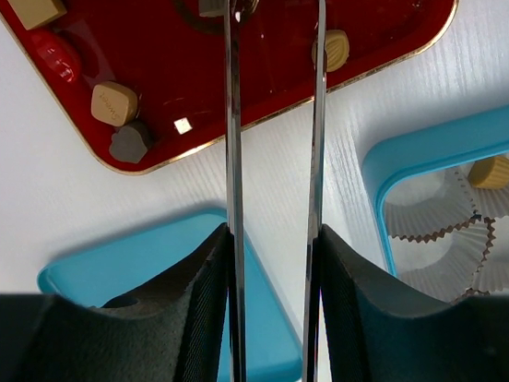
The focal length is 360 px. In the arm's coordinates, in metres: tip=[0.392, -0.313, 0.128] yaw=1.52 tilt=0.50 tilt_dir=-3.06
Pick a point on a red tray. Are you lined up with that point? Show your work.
Red tray: pixel (138, 34)
Spot straight below the gripper: (285, 156)
Gap right in the image ≈ -0.092 m
Gap up in the image ≈ 0.077 m
Image right, in the arm's axes = (cos(yaw), sin(yaw)) = (cos(1.52), sin(1.52)) = (0.051, 0.999)
Image up, in the arm's axes = (-sin(yaw), cos(yaw)) = (-0.999, 0.051)
Move = gap right × image right + gap up × image up = -0.092 × (0.051, 0.999) + 0.077 × (-0.999, 0.051) = (-0.082, -0.088) m
New position = tip + move = (0.392, -0.313) + (-0.082, -0.088) = (0.310, -0.401) m
Distance to move = √((-0.082)² + (-0.088)²) = 0.120 m
Lined up (within 0.02 m)? 0.120 ≥ 0.02, so no
